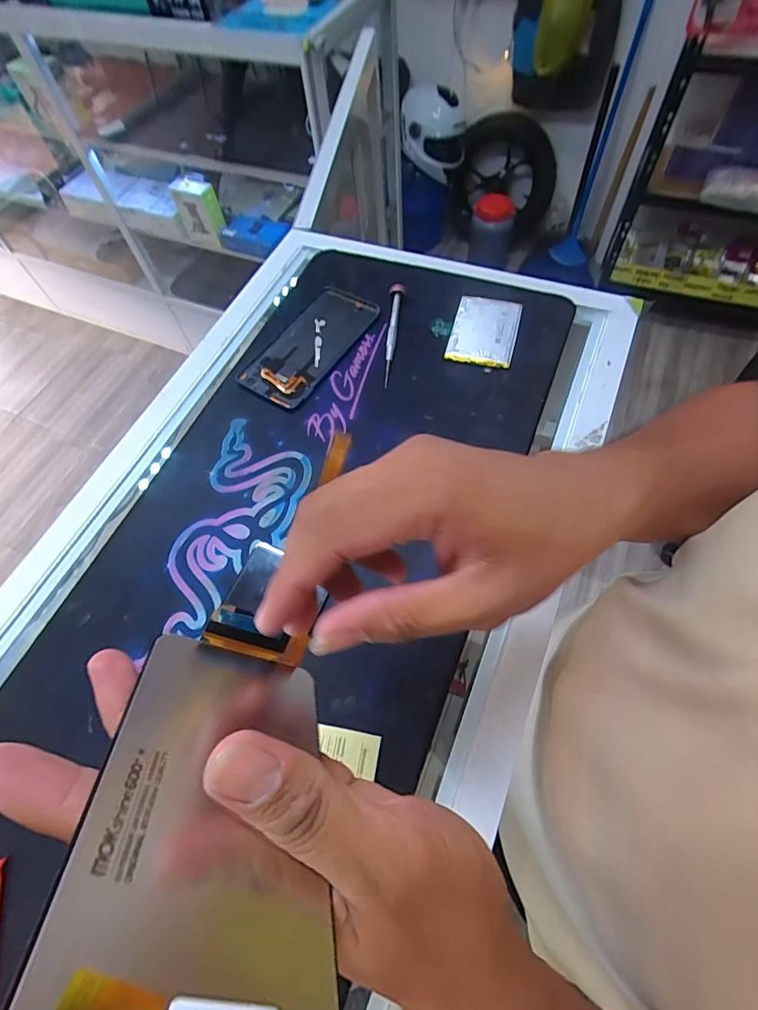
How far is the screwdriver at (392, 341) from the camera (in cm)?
45.4
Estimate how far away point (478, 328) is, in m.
0.45
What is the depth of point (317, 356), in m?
0.46
